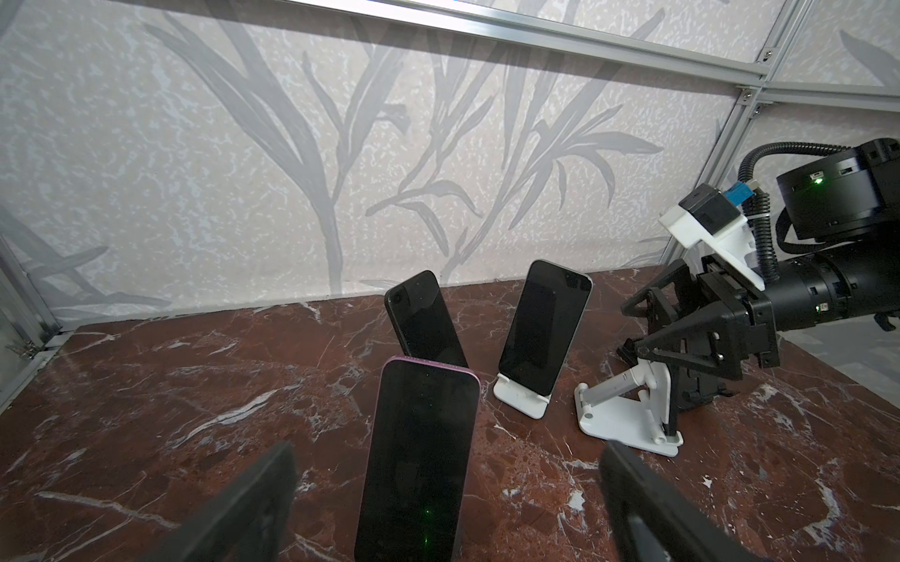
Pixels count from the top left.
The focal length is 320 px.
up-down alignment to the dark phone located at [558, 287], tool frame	8.2 cm down
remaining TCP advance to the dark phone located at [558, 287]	25.4 cm
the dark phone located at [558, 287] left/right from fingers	12.5 cm to the right
